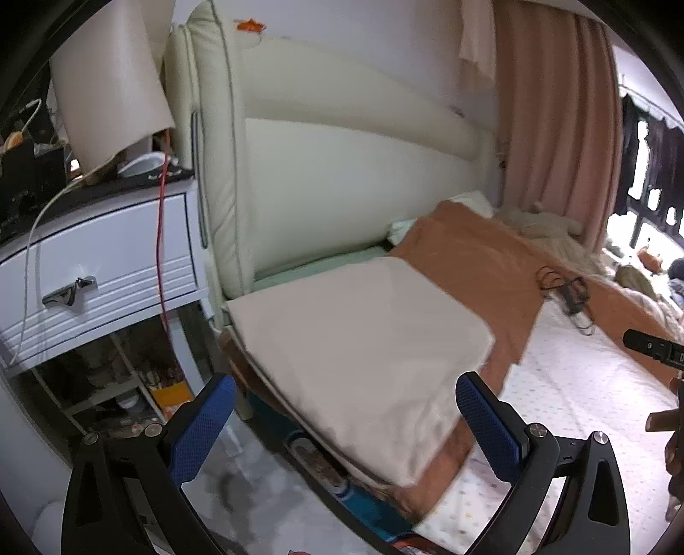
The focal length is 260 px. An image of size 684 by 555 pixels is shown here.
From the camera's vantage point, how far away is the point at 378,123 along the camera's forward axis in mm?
715

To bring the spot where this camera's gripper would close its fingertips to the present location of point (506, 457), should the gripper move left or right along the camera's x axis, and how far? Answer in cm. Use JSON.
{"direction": "right", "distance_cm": 5.4}

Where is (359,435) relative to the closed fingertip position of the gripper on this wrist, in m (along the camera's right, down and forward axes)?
(0.016, 0.105, 0.105)

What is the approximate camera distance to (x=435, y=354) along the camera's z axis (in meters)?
0.347

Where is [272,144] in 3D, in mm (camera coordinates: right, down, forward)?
(-157, -333, 493)

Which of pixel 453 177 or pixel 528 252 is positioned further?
pixel 453 177

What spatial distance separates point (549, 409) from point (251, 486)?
2.473 ft

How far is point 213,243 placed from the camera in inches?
17.42

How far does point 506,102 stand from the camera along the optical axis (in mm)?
1115

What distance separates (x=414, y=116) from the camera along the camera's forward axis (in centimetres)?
83.5

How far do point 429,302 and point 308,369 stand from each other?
24.7 cm

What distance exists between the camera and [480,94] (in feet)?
3.971

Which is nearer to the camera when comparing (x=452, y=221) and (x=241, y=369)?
(x=241, y=369)

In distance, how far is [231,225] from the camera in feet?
1.476

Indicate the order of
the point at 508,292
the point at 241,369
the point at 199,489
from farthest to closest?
1. the point at 508,292
2. the point at 199,489
3. the point at 241,369

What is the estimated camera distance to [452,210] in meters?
1.003

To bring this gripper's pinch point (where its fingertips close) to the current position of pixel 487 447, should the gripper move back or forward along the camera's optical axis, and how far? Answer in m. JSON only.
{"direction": "back", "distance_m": 0.056}

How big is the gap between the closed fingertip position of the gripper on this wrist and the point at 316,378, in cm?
17.1

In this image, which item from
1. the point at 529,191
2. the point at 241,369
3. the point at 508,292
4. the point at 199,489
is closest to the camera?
the point at 241,369

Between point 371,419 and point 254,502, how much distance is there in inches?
22.49

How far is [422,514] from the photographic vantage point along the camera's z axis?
22.5 centimetres

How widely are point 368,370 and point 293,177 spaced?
1.544 feet

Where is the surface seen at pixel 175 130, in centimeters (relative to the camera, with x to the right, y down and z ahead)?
(-27.2, -26.8, 29.8)

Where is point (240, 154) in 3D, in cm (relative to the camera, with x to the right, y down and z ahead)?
(-18.8, -25.9, 40.3)

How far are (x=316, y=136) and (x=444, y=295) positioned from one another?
488 mm

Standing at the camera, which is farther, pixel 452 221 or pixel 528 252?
pixel 452 221

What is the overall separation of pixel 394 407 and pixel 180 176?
356 mm
